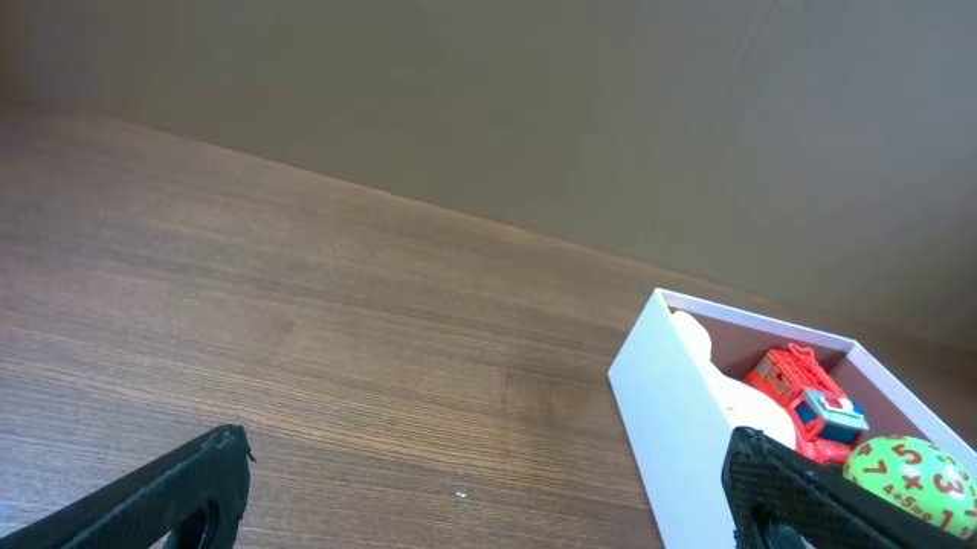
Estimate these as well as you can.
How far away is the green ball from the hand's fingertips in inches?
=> About 13.3 inches
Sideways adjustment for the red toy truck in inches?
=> 9.2 inches right
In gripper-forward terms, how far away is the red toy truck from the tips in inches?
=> About 9.5 inches
